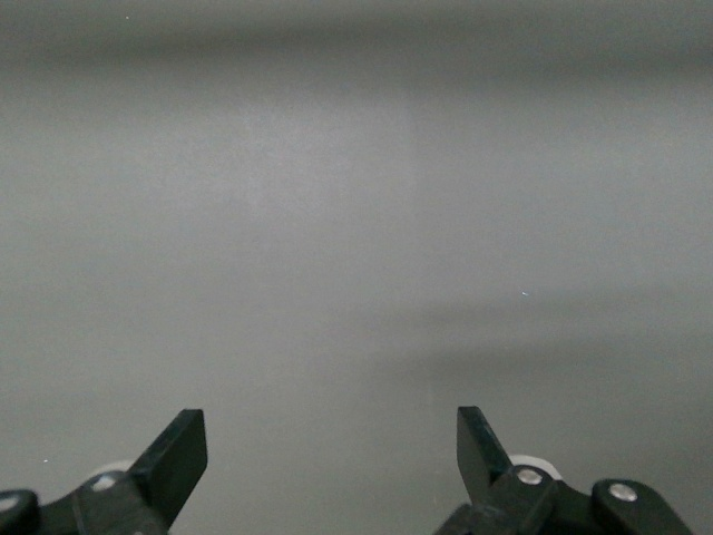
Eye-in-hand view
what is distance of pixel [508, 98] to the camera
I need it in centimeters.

Approx. 55.0 centimeters.

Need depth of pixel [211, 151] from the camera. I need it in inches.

Approx. 22.3 inches.

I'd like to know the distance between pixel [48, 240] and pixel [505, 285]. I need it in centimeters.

Approx. 62.6 centimeters.

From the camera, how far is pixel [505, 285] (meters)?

Approx. 0.583 meters.

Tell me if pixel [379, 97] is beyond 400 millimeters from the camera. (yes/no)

Yes.

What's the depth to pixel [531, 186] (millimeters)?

Approx. 565 millimeters.

